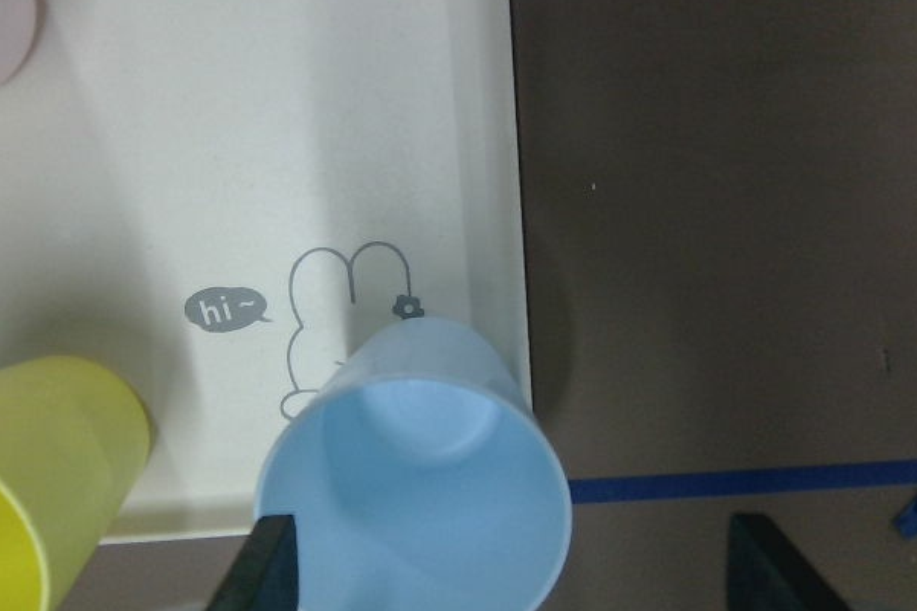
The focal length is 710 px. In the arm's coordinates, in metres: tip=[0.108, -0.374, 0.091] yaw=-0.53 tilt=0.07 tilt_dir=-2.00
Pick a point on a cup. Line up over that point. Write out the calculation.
Cup: at (58, 425)
Going straight down, the gripper lands at: (499, 387)
Offset right in the image ≈ -0.127 m
Offset up in the image ≈ 0.010 m (as if seen from straight overhead; perspective puts the point's pixel below the landing spot)
Image right, in the arm's axes = (cos(yaw), sin(yaw)) = (cos(-0.53), sin(-0.53)) = (0.863, -0.506)
Image up, in the arm's axes = (-sin(yaw), cos(yaw)) = (0.506, 0.863)
Move = offset right · image right + offset up · image up = -0.127 · (0.863, -0.506) + 0.010 · (0.506, 0.863) = (-0.105, 0.073) m
Goal = tip + move = (0.108, -0.374) + (-0.105, 0.073) = (0.003, -0.301) m
Length of the move = √((-0.105)² + 0.073²) = 0.128 m
Already lined up (within 0.02 m)? 0.128 ≥ 0.02, so no
